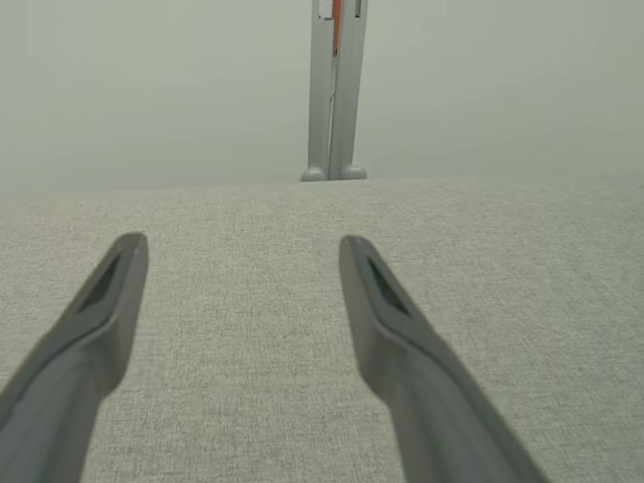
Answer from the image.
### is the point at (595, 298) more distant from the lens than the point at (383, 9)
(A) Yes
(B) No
(B)

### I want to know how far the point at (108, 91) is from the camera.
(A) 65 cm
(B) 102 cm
(A)

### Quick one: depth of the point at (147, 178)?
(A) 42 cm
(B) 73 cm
(B)

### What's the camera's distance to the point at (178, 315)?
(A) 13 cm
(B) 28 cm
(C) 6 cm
(B)

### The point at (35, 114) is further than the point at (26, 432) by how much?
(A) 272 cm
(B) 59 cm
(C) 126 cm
(B)

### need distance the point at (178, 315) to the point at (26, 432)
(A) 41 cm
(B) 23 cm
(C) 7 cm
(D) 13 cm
(B)

